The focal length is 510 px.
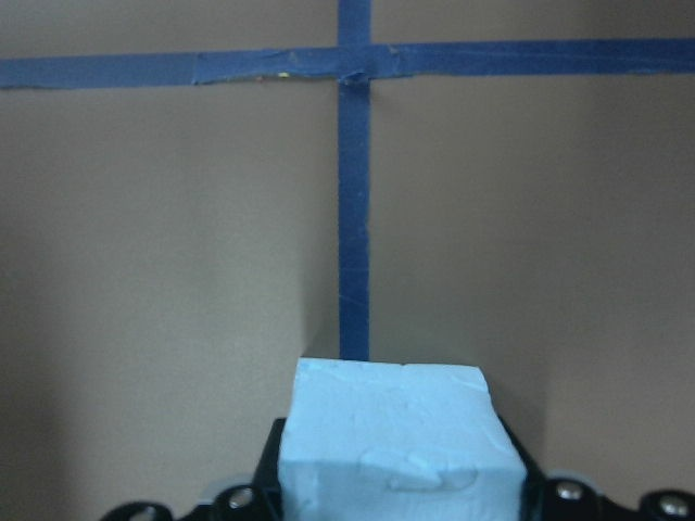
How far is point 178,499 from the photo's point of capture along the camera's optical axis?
18.3 centimetres

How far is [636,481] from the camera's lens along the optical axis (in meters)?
0.172

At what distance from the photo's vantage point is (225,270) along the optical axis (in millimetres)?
168

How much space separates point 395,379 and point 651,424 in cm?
9.1

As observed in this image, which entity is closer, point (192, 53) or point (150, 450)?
point (192, 53)

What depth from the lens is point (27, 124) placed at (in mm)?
163

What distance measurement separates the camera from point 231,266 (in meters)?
0.167

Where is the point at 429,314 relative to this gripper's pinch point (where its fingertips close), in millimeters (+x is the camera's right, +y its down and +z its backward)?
(14, -40, -6)

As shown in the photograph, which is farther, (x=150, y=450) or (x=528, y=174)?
(x=150, y=450)

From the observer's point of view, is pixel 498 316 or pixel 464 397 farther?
pixel 498 316

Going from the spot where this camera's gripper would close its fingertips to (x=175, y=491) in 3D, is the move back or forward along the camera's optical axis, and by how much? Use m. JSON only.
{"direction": "forward", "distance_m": 0.022}

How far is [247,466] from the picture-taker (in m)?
0.179

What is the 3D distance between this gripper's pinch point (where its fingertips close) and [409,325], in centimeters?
3.8

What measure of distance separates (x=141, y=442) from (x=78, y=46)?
13.5 centimetres

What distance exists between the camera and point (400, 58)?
0.505 feet

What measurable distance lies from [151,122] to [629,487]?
0.201m

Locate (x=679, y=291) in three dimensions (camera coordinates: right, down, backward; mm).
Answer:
(105, 10, -161)

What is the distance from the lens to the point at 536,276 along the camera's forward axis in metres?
0.162

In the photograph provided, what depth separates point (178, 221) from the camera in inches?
6.53

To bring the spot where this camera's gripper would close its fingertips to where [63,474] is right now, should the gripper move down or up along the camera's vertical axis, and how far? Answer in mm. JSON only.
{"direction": "down", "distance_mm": 21}

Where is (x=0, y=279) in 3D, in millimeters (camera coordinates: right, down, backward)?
(-120, 7, -172)

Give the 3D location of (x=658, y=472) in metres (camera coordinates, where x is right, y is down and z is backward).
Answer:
(0.105, 0.072, -0.171)

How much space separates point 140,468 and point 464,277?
133 millimetres

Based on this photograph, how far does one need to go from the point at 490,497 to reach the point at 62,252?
0.151m

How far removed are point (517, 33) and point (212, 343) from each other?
0.138m
